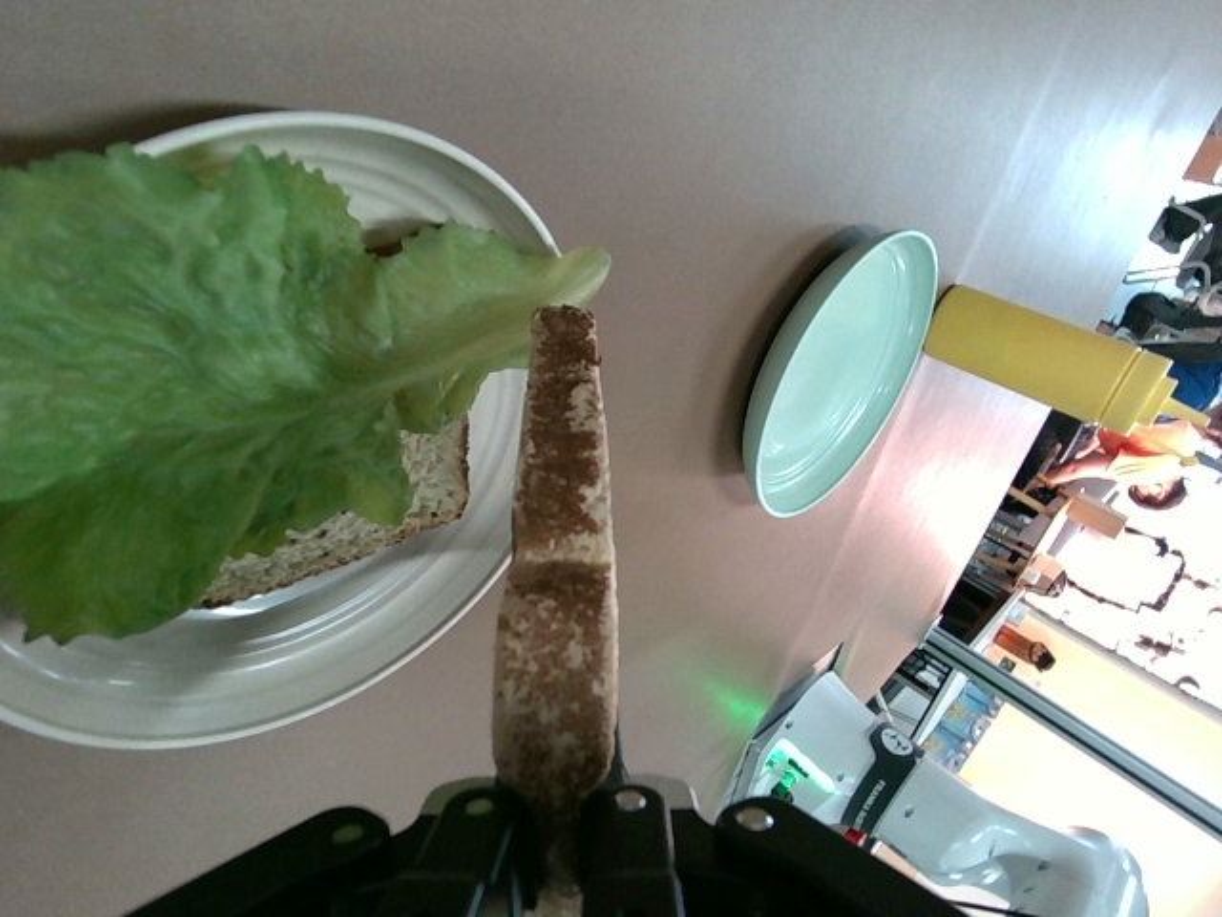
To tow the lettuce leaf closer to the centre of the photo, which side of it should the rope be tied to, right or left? right
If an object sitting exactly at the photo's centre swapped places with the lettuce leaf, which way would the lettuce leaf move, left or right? right
